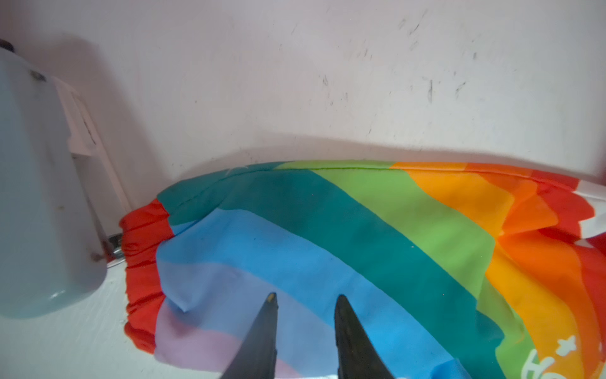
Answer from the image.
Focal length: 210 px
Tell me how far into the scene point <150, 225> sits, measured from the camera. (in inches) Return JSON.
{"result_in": 4.5}
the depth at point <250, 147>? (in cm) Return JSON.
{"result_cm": 14.0}
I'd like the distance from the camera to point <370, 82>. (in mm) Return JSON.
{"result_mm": 158}
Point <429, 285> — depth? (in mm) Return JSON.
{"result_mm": 140}
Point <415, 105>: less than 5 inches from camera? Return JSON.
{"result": false}
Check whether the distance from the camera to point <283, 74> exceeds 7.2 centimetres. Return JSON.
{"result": true}
